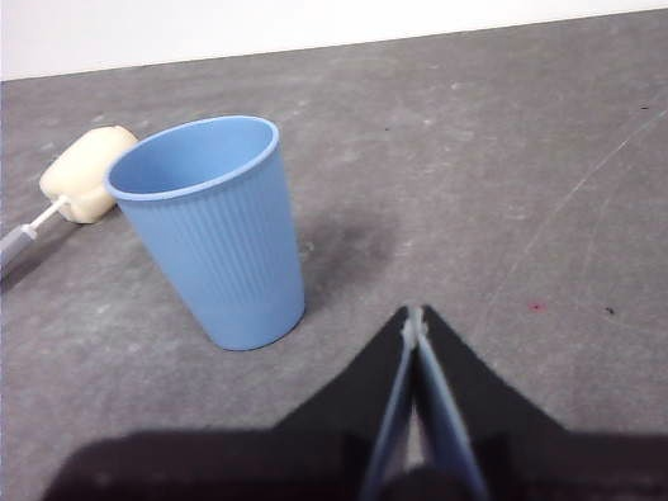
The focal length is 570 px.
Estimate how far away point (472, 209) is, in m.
0.389
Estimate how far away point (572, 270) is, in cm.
32.0
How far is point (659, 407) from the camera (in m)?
0.241
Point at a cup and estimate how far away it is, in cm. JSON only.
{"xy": [198, 187], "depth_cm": 23.4}
